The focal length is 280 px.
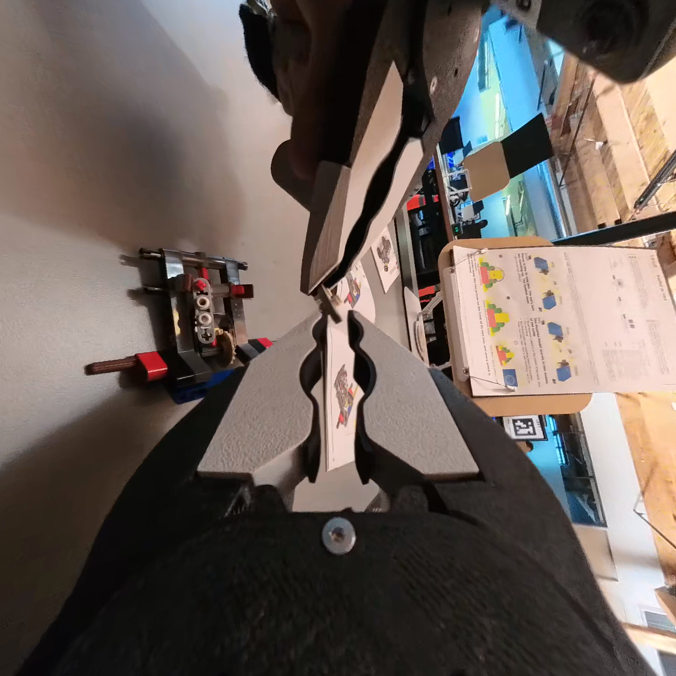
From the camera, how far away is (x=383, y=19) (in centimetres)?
9.7

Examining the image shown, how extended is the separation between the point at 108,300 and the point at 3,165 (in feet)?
0.175

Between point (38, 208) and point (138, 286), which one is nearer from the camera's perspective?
point (38, 208)

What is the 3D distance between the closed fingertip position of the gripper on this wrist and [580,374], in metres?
0.556

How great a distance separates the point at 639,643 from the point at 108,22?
787.0 cm

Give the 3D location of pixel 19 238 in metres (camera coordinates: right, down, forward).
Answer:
(-0.113, -0.035, 0.101)

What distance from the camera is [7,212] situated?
0.324 feet

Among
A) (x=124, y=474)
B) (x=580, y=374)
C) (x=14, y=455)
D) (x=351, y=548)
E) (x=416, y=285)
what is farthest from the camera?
(x=416, y=285)

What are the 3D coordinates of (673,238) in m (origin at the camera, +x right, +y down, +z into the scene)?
(4.684, -1.393, 3.957)

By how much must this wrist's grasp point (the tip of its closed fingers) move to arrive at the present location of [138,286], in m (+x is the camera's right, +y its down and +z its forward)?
(-0.094, -0.010, -0.019)

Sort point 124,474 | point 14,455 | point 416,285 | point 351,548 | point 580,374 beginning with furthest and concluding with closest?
point 416,285, point 580,374, point 124,474, point 14,455, point 351,548

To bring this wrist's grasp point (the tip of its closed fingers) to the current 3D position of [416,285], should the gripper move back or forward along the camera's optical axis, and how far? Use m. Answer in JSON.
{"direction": "forward", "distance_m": 0.606}

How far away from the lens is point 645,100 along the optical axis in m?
4.053

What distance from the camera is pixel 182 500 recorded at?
58 mm

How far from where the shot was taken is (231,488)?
60 millimetres

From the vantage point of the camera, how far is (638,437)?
16.168ft

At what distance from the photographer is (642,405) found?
4942 mm

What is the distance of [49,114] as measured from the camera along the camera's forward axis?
114 mm

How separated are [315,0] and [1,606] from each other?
0.228 m

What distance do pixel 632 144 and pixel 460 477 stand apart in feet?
23.118

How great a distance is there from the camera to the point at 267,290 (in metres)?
0.216

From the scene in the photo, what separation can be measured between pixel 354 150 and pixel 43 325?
13.5 centimetres

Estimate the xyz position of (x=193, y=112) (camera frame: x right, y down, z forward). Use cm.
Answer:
(-9.2, -14.3, 18.0)

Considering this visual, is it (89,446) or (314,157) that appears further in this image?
(314,157)

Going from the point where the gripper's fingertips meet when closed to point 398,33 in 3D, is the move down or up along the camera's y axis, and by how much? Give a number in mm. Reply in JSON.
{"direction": "up", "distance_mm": 99}

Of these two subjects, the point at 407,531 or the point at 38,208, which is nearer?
the point at 407,531

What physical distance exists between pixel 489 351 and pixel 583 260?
27.4 centimetres
